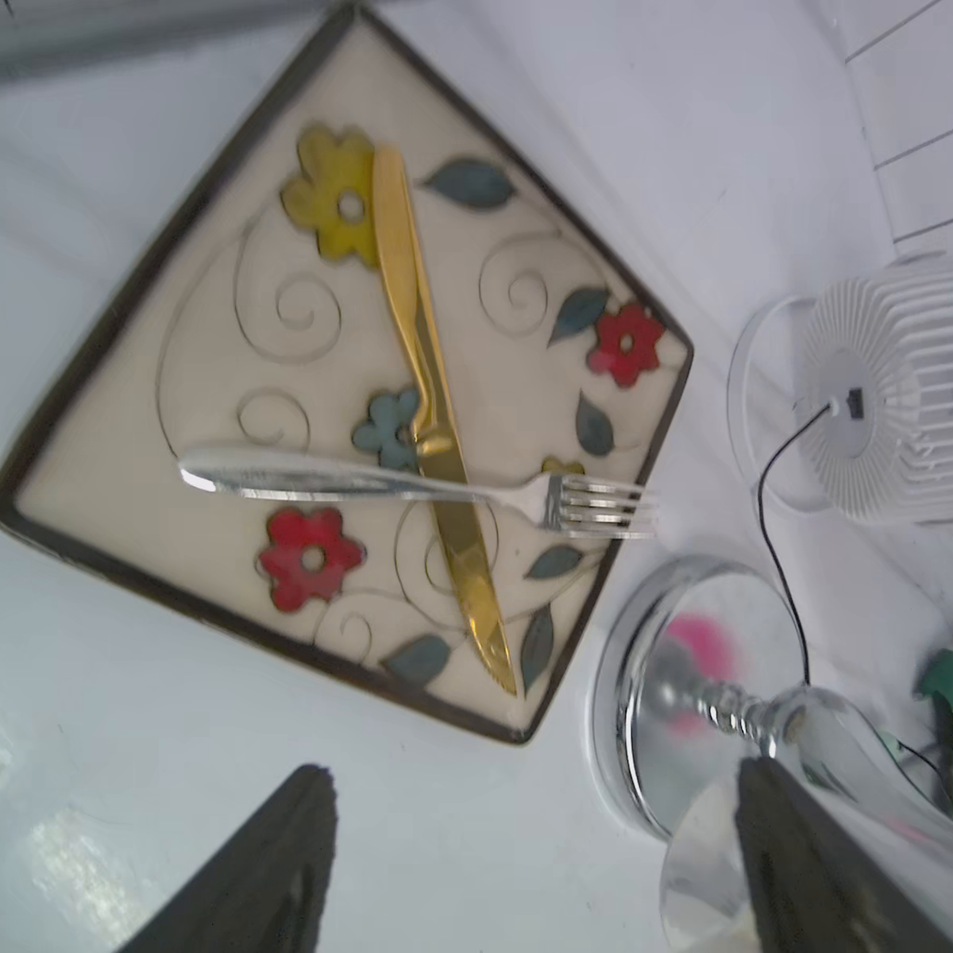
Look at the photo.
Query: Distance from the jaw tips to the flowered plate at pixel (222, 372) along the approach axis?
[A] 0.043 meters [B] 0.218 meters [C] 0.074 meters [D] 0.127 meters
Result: [D]
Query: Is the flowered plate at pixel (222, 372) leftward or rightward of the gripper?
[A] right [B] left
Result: [B]
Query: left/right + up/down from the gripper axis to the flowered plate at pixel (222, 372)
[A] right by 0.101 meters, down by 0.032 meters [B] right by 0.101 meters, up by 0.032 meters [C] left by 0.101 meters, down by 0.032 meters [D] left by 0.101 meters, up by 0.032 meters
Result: [D]
